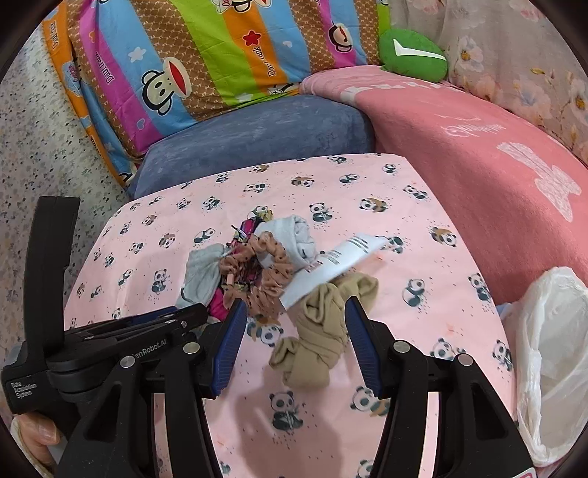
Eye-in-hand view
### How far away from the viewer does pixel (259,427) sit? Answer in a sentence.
As far as I can tell, pixel (259,427) is 5.6 inches from the camera.

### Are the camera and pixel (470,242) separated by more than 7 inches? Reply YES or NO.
YES

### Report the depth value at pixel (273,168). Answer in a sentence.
From where the picture was taken, pixel (273,168) is about 15.2 inches away.

